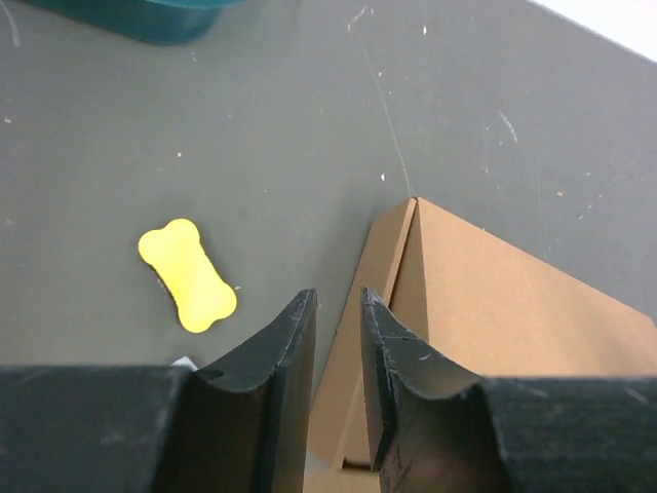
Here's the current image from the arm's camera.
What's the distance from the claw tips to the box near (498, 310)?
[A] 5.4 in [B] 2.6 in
[A] 5.4 in
